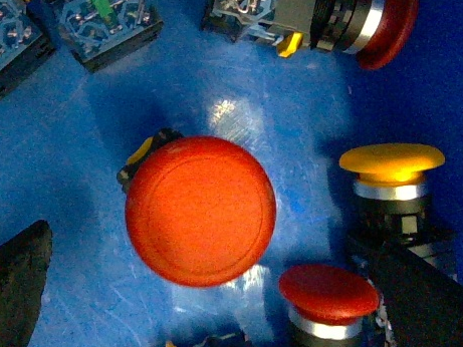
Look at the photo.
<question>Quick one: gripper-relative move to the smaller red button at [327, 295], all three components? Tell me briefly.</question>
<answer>0.048 metres right, 0.054 metres down and 0.027 metres forward in the gripper frame.</answer>
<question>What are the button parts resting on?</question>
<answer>They are resting on a blue surface.</answer>
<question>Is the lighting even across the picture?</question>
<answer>No, some areas of the surface are brighter while others are in dark shadow.</answer>
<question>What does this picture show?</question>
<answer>Several push-button parts with red and yellow caps, along with other small electrical-looking pieces, lie on a blue surface, with dark gripper fingers at the sides.</answer>
